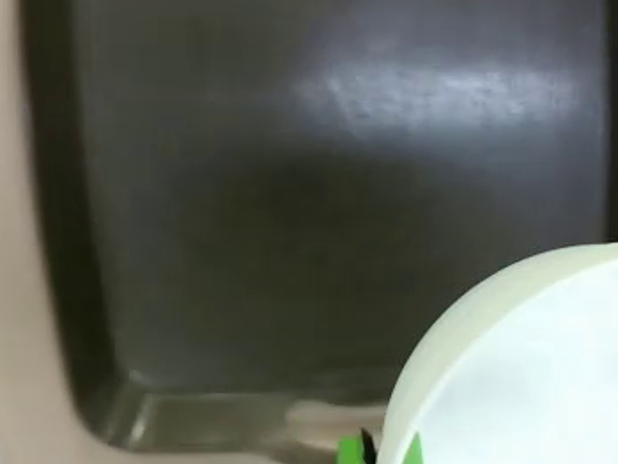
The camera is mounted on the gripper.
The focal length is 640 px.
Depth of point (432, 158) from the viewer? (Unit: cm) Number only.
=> 28.9
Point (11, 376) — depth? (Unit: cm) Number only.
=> 31.1
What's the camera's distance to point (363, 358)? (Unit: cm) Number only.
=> 31.2
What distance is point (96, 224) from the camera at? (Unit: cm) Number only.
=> 29.0
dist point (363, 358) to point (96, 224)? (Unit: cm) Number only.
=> 14.4
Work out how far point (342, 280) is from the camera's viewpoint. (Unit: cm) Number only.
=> 30.2
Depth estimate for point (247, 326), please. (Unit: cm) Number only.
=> 30.6
